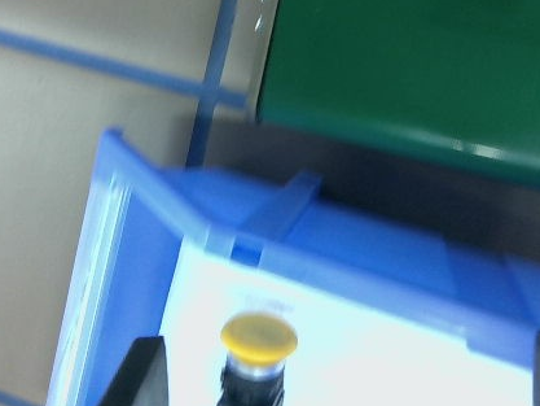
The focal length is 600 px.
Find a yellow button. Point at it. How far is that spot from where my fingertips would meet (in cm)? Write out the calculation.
Where the fingertips would meet: pixel (345, 348), depth ≈ 16.0 cm
Yellow button: pixel (259, 339), depth ≈ 31.5 cm
Forward = object depth - fingertip depth = 31.5 - 16.0 = 15.5 cm
Right of the fingertips ≈ -3.4 cm
Down from the fingertips ≈ 5.1 cm
Total distance = sqrt(forward^2 + right^2 + down^2) = sqrt(15.5^2 + (-3.4)^2 + 5.1^2) = 16.7 cm
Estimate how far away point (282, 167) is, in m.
0.355
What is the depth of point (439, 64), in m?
0.269
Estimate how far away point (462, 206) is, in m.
0.335
